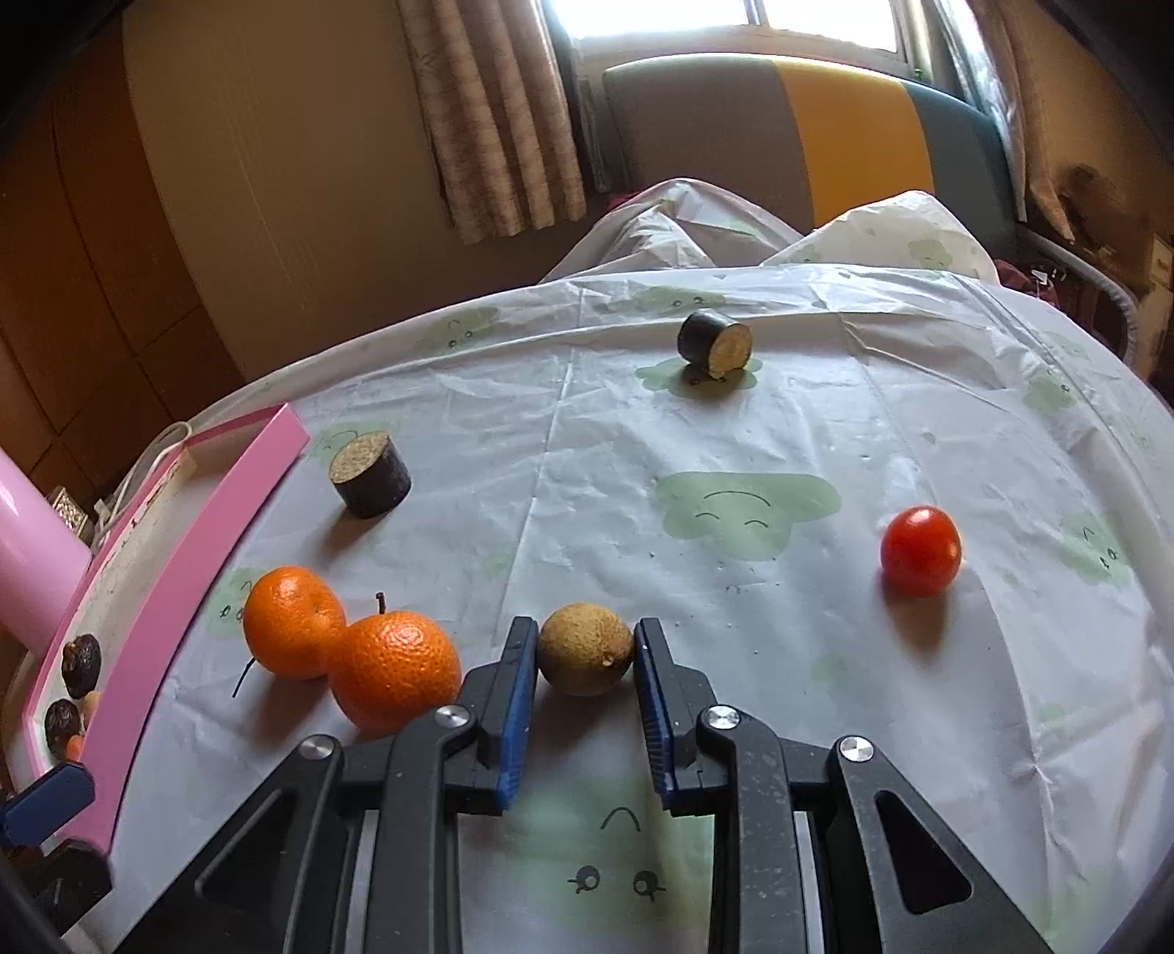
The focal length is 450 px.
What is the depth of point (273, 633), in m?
0.12
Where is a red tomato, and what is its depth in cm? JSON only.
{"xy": [919, 544], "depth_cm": 10.7}
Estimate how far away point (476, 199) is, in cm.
80.9
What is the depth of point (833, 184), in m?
0.67
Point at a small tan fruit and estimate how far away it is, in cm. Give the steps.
Position in the image: (585, 643)
Edges: (576, 695), (594, 605)
Size in pixels = sqrt((594 - 576)^2 + (695 - 605)^2) = 92 px
Real size: about 2.4 cm
Distance = focal length * real size / size in pixels = 450 * 2.4 / 92 = 11.7 cm
